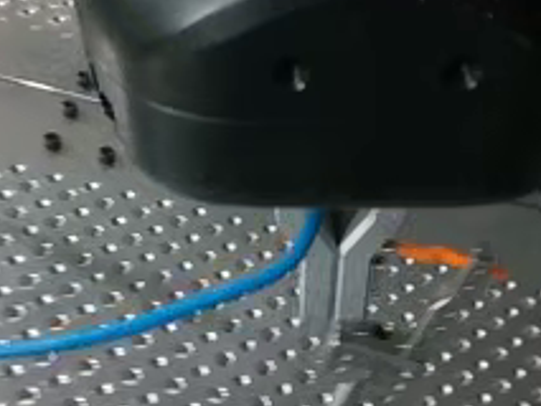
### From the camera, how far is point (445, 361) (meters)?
0.388 meters.

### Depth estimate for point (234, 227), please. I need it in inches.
16.7 inches.

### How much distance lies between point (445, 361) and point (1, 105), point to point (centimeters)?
28.7 centimeters.

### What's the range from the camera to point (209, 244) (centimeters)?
41.1 centimeters.

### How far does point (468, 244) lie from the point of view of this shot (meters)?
0.450 meters.

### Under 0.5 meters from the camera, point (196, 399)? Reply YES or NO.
YES.

